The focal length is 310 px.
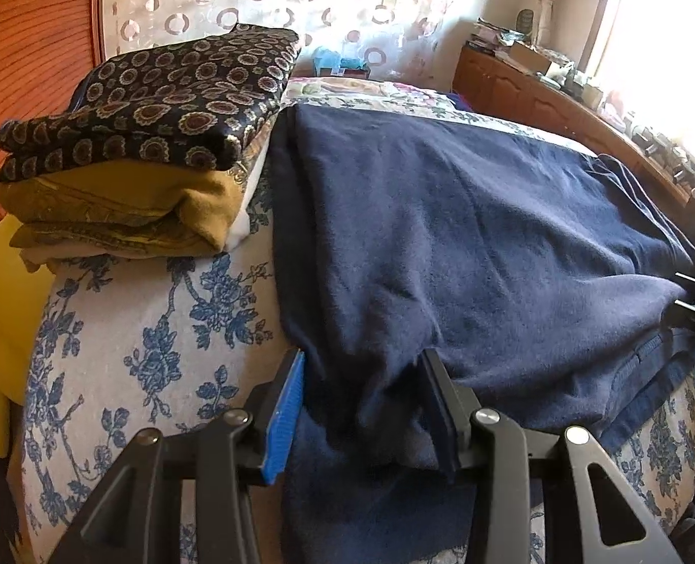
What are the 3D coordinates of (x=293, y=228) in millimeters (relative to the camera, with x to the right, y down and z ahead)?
(-28, -28, 161)

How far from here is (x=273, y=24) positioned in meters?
1.302

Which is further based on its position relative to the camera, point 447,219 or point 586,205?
point 586,205

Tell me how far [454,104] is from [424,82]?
84.1cm

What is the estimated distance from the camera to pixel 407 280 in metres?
0.132

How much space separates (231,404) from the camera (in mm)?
112

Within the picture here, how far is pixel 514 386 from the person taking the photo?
110 mm

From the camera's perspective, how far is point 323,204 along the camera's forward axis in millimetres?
155

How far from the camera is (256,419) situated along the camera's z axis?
0.077m

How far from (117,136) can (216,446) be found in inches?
5.03

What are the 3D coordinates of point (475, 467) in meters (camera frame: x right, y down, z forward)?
(0.030, 0.046, 0.061)

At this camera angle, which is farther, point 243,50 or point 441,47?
point 441,47

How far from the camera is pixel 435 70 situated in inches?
67.87

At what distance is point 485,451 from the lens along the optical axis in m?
0.065

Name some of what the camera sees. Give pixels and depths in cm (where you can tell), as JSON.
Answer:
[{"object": "navy fleece garment", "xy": [467, 224], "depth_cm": 16.9}, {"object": "yellow pillow", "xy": [1, 295]}, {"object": "blue-flowered bedcover", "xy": [138, 346], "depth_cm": 11.8}]

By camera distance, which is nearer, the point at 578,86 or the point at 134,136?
the point at 134,136

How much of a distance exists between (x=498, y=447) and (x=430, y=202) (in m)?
0.143

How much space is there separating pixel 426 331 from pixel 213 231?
0.104 m
